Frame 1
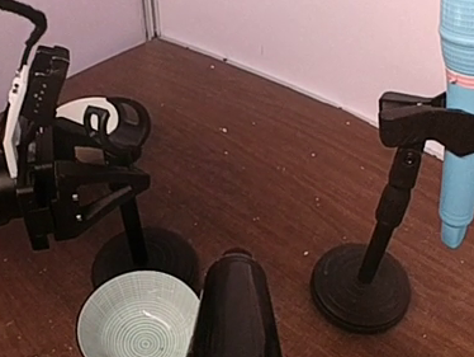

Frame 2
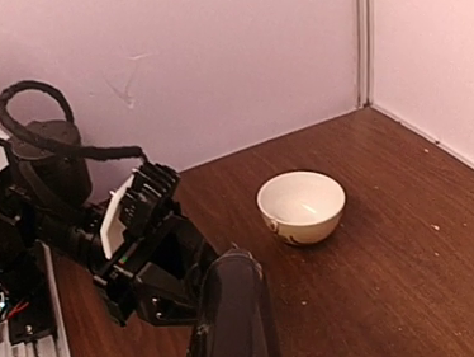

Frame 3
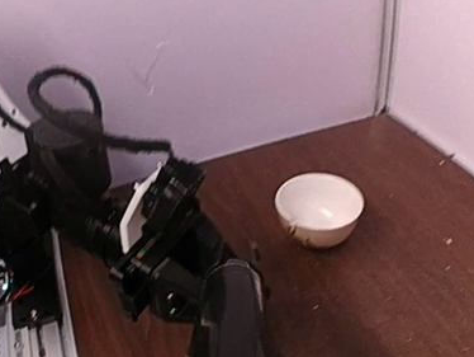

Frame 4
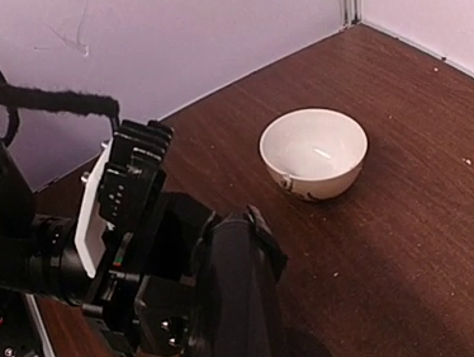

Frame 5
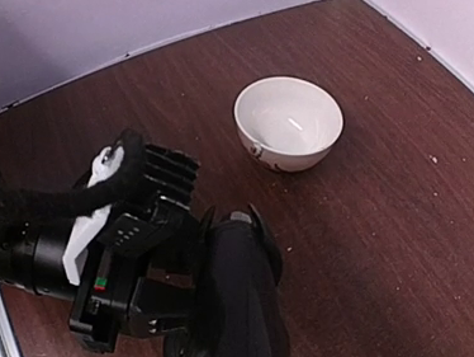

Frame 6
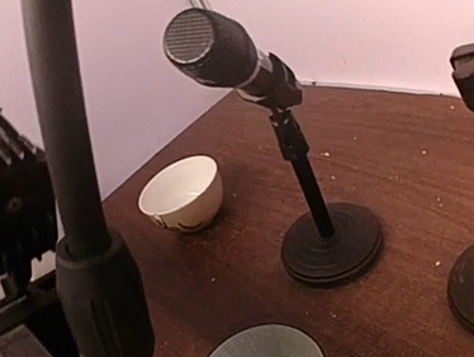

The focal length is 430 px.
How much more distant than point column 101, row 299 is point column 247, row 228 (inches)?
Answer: Close to 17.1 in.
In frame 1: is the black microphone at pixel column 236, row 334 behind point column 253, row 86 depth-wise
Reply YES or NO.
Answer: NO
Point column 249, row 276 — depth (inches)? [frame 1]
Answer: Its depth is about 7.1 in.
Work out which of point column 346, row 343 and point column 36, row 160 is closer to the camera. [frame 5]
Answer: Point column 346, row 343, by the look of it.
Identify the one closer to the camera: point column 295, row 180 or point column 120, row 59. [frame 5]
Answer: Point column 295, row 180 is closer.
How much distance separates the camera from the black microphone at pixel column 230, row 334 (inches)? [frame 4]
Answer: 4.9 in.
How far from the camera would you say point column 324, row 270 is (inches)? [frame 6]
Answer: About 16.3 in from the camera.
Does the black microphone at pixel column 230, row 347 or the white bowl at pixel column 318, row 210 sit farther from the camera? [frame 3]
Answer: The white bowl is more distant.
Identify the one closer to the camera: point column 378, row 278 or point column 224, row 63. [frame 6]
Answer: That would be point column 224, row 63.
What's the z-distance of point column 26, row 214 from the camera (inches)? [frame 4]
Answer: The depth is 9.3 in.
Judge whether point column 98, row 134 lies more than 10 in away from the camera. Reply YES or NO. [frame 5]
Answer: YES
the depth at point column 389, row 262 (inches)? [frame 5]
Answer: I'd estimate 16.9 in.
